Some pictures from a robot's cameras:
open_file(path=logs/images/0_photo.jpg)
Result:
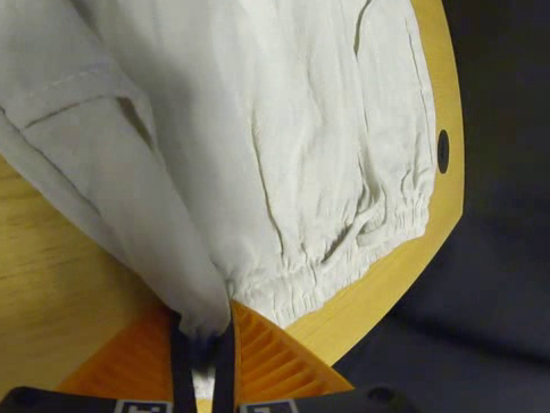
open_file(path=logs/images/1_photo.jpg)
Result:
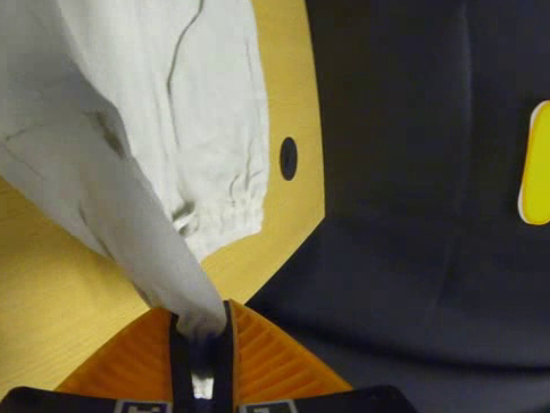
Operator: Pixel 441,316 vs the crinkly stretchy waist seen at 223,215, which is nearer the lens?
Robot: the crinkly stretchy waist seen at 223,215
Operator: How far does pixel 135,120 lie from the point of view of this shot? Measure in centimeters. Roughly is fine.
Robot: 20 cm
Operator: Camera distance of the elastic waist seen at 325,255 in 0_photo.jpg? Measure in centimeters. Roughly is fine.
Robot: 19 cm
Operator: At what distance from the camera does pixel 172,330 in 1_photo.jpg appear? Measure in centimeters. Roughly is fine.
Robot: 11 cm
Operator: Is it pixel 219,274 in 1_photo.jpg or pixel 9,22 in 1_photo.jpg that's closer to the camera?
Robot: pixel 9,22 in 1_photo.jpg
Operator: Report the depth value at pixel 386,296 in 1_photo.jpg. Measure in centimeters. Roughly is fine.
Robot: 57 cm
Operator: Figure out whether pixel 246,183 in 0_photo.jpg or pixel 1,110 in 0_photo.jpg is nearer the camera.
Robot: pixel 1,110 in 0_photo.jpg
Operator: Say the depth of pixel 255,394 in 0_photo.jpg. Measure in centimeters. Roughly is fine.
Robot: 8 cm
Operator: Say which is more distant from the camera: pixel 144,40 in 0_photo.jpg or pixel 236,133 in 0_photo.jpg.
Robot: pixel 236,133 in 0_photo.jpg
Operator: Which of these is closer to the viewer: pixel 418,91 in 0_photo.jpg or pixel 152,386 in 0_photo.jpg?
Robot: pixel 152,386 in 0_photo.jpg
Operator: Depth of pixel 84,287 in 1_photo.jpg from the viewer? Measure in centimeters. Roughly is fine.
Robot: 19 cm
